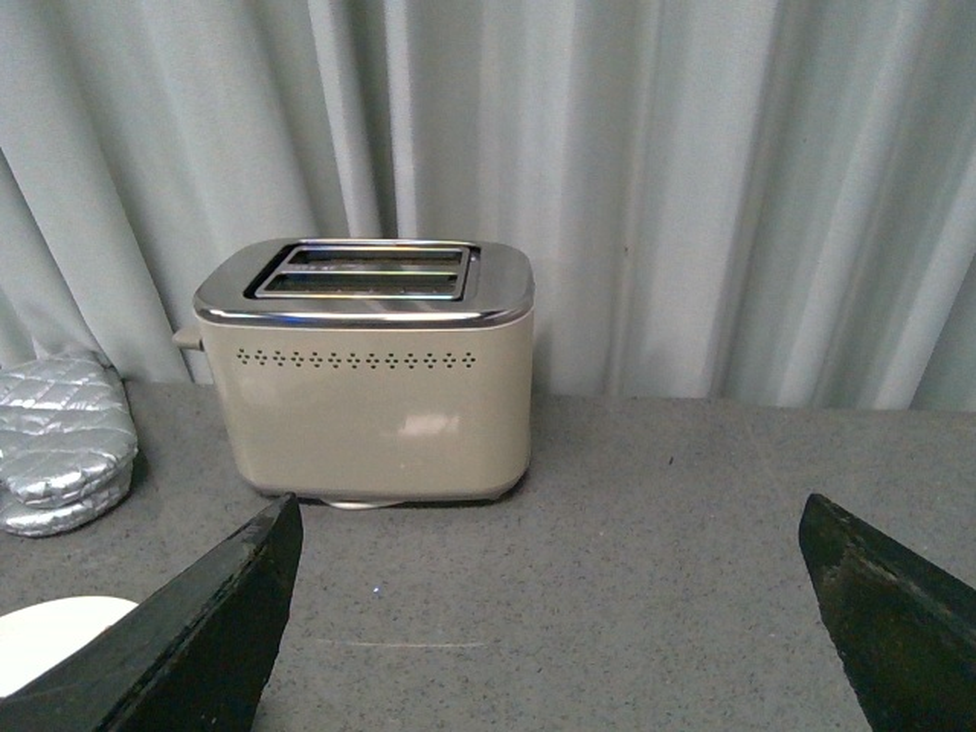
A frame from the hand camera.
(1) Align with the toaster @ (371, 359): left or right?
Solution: Left.
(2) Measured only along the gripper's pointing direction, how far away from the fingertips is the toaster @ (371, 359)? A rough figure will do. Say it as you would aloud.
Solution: Thirty centimetres.
